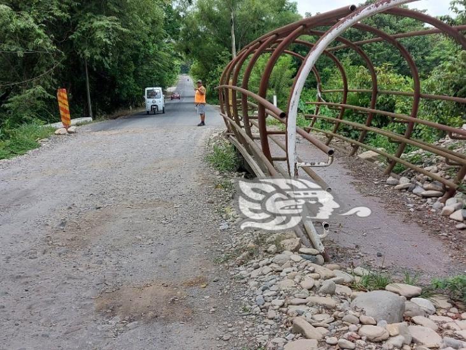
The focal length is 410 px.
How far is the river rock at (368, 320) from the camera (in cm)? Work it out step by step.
Edges: (359, 318), (376, 322)
Real span ≈ 10.7 cm
Span in pixels = √((376 - 359)² + (322 - 318)²) = 17 px
Distance = focal length · real span / span in pixels = 410 · 10.7 / 17 = 258.1 cm
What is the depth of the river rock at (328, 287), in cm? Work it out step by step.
Edges: (319, 288), (336, 288)
Real span ≈ 11.4 cm
Span in pixels = 336 - 319 = 17 px
Distance = focal length · real span / span in pixels = 410 · 11.4 / 17 = 274.9 cm
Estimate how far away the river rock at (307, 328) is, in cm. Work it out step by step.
Edges: (292, 321), (322, 337)
Real span ≈ 20.4 cm
Span in pixels = √((322 - 292)² + (337 - 321)²) = 34 px
Distance = focal length · real span / span in pixels = 410 · 20.4 / 34 = 246.0 cm
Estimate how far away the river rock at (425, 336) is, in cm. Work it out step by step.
Edges: (408, 329), (442, 341)
Real span ≈ 19.9 cm
Span in pixels = √((442 - 408)² + (341 - 329)²) = 36 px
Distance = focal length · real span / span in pixels = 410 · 19.9 / 36 = 226.6 cm
